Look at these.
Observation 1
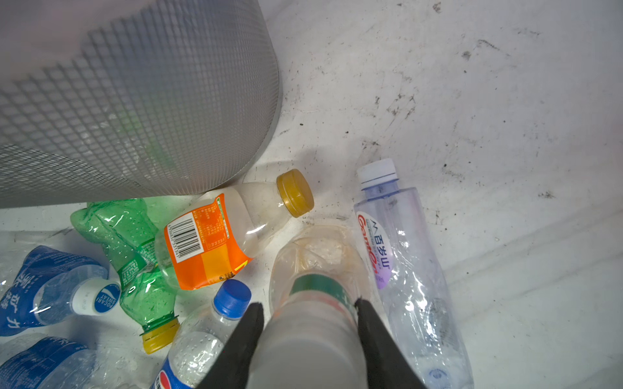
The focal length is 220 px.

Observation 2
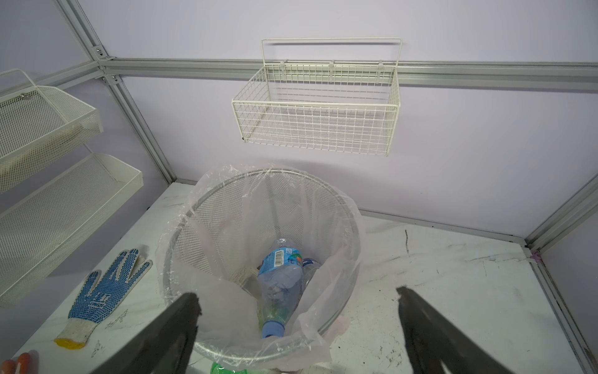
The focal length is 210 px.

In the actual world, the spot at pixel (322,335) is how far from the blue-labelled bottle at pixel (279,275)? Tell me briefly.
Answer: 0.193m
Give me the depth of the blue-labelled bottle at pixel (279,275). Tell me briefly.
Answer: Depth: 0.390m.
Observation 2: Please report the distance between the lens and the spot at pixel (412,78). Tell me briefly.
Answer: Estimated at 0.390m.
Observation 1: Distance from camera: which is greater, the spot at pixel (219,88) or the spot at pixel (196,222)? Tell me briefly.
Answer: The spot at pixel (196,222).
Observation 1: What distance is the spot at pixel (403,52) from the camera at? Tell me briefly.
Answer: Looks like 0.226m.
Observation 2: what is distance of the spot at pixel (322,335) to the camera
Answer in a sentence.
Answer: I'd estimate 0.207m.
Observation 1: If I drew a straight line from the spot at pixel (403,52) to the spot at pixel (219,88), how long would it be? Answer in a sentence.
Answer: That's roughly 0.196m.
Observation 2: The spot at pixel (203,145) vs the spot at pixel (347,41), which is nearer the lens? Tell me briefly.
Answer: Going with the spot at pixel (347,41).
